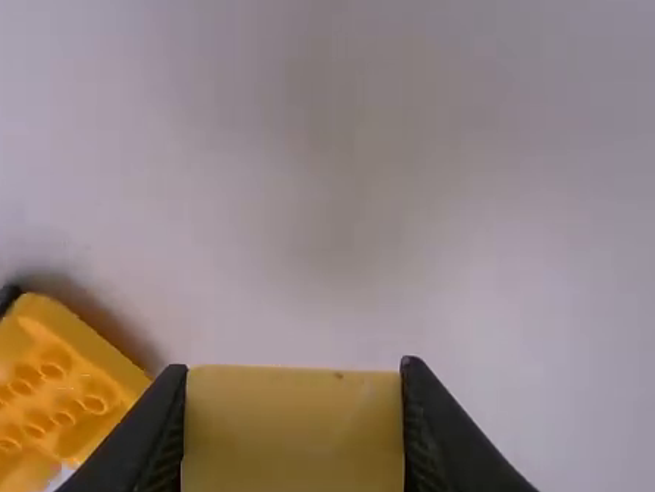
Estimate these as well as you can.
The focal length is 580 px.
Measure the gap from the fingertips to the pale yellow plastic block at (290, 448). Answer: 1.4 cm
